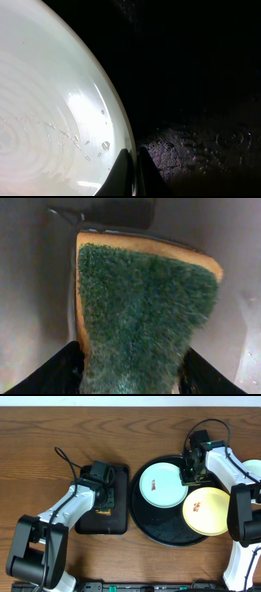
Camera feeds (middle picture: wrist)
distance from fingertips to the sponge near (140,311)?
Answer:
1.1 inches.
